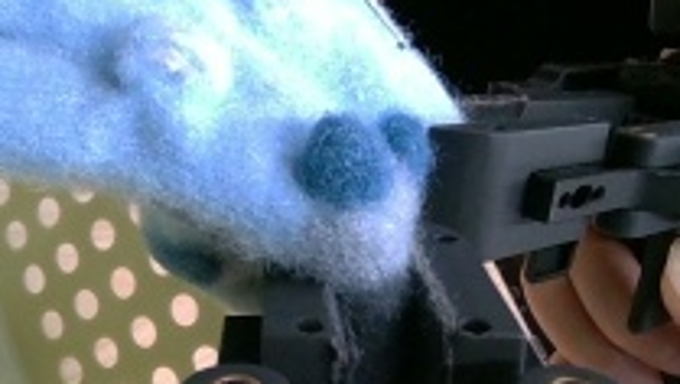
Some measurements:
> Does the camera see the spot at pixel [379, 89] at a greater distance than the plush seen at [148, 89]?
Yes.
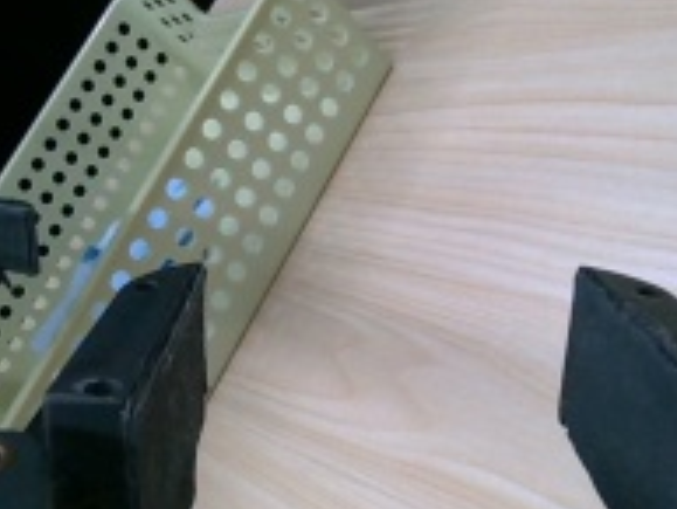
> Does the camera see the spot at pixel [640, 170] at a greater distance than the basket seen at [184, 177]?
No.
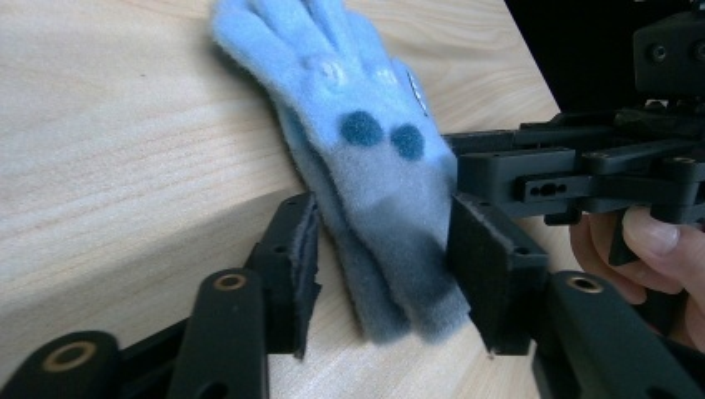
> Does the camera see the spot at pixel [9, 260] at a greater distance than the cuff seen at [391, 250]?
No.
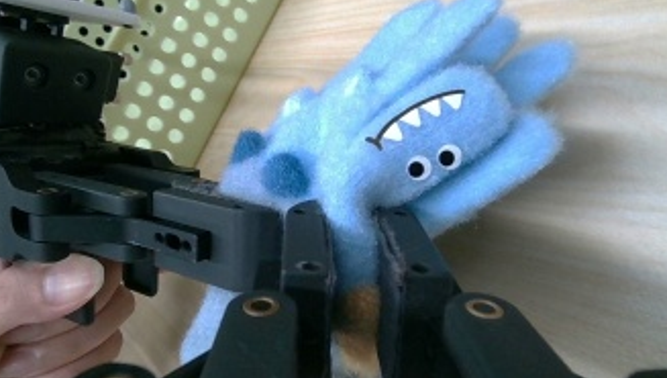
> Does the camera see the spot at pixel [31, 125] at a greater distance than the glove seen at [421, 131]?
Yes.
